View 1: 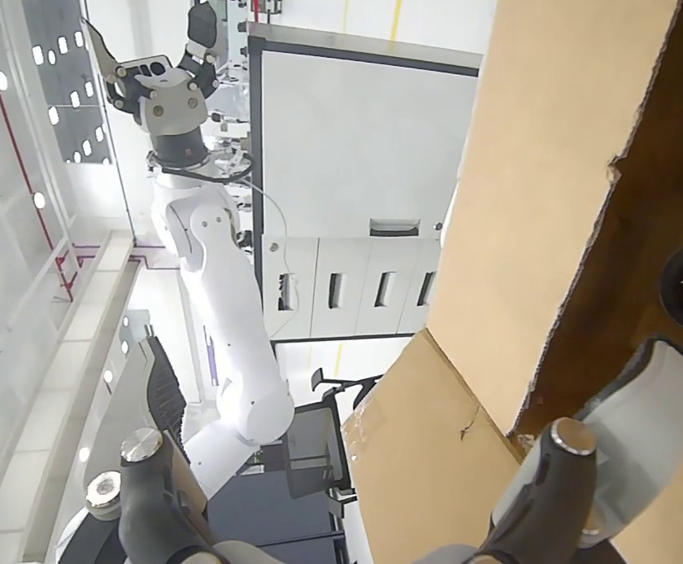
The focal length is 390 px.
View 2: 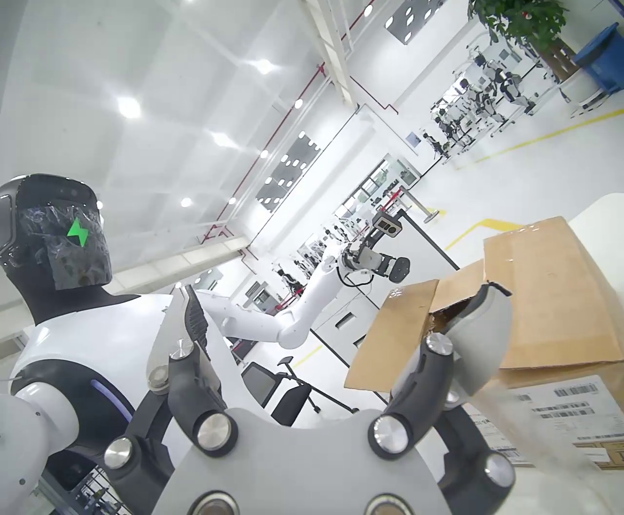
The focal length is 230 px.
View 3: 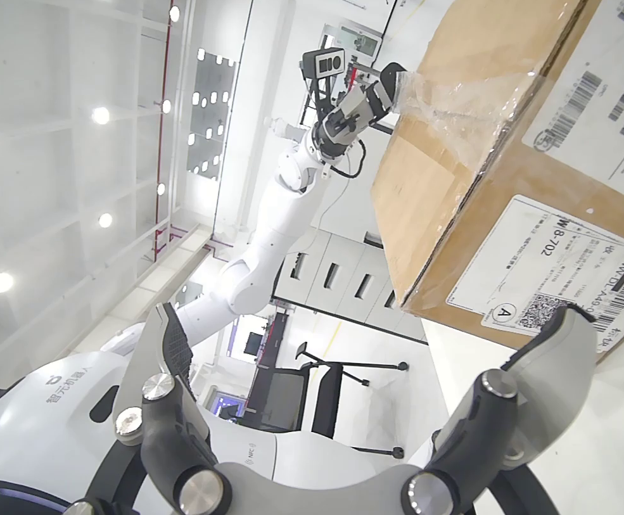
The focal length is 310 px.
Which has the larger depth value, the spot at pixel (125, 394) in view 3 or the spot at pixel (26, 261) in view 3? spot at pixel (26, 261) in view 3
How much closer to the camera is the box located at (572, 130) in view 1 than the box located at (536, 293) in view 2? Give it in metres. 0.13
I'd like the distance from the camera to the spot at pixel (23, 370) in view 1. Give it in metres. 4.45
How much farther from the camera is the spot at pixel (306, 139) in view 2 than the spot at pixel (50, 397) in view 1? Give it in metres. 0.67
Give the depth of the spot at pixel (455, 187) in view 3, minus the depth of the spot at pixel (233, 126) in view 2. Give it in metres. -4.00
